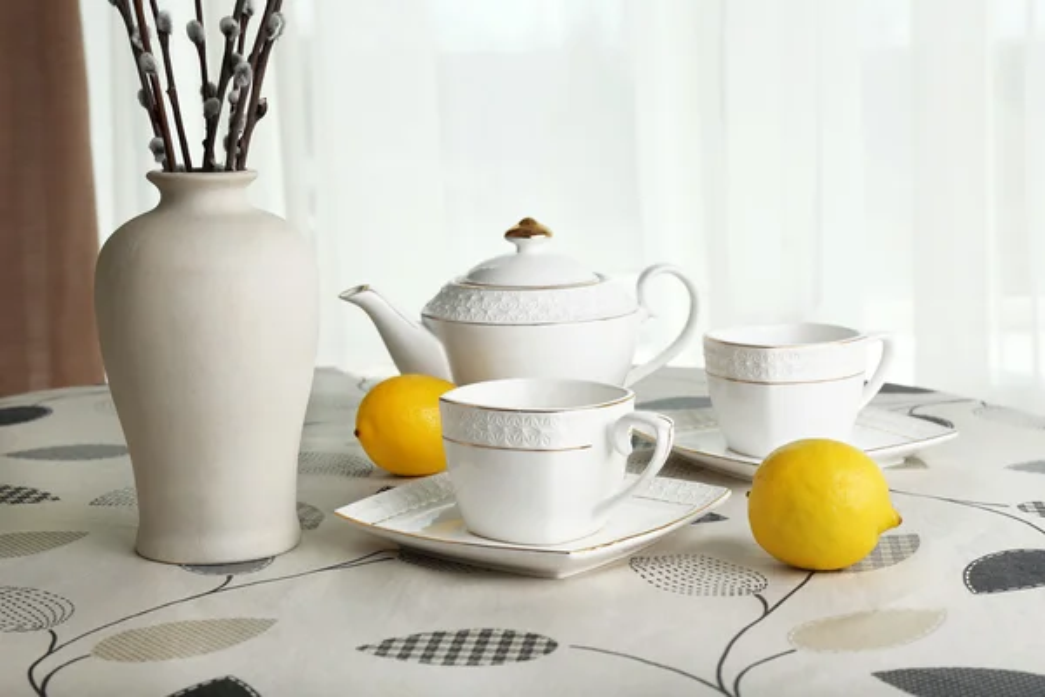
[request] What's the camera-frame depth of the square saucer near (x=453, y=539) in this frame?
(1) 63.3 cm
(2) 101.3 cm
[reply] 2
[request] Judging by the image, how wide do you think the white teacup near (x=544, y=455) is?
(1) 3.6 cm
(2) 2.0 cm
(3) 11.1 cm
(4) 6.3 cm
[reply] 3
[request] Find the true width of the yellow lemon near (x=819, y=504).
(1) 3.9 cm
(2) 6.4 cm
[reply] 2
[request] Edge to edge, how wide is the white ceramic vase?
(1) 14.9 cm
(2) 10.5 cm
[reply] 2
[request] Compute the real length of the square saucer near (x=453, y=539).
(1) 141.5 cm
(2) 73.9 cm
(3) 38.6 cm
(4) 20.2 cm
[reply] 4
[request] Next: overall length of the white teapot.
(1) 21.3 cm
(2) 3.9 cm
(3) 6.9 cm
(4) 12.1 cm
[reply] 1
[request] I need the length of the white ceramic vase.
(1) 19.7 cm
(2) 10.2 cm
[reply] 1
